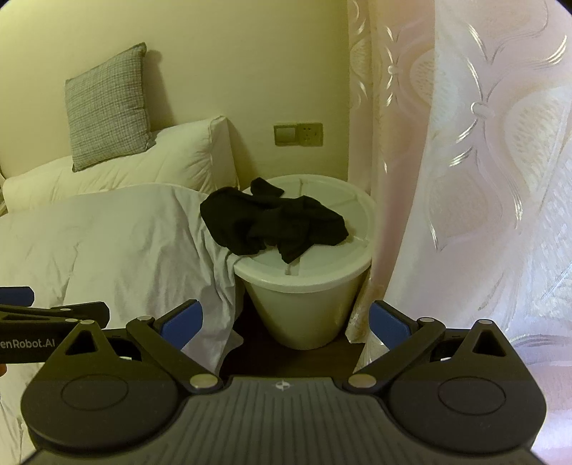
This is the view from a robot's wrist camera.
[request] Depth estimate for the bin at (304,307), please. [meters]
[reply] Close to 0.802 meters.
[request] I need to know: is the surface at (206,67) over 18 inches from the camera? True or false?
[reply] True
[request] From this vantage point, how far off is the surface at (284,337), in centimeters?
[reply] I'd say 102.7 centimeters.
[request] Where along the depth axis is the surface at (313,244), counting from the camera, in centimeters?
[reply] That's 73.8 centimeters.
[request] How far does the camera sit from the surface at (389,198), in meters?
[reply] 0.570 meters from the camera.
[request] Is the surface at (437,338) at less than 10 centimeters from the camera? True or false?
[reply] True
